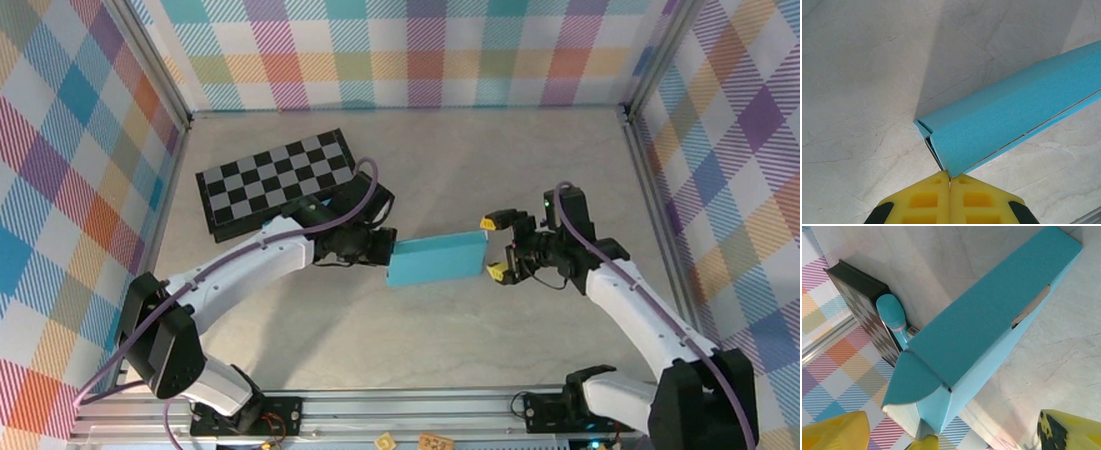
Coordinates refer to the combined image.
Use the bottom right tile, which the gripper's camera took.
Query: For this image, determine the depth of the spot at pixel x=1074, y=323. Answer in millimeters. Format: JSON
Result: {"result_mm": 186}
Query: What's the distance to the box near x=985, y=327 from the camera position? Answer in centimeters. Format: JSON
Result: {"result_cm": 10.6}
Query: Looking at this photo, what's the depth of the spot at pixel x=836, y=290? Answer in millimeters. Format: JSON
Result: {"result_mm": 720}
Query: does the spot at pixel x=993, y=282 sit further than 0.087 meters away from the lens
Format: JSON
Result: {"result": true}
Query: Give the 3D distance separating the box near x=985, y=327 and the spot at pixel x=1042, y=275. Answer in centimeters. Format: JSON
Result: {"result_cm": 5.1}
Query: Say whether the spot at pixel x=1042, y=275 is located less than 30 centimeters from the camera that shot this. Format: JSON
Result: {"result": true}
